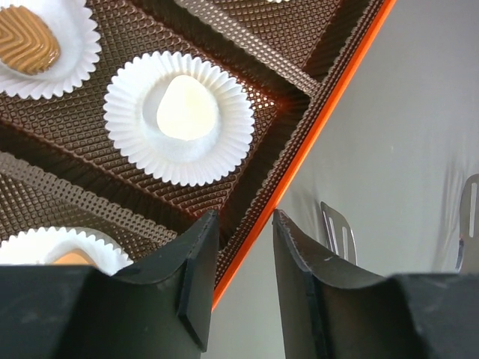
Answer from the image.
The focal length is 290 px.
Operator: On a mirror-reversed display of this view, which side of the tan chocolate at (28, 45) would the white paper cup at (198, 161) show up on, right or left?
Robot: Left
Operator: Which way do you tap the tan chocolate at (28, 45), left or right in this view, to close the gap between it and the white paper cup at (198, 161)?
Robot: Right
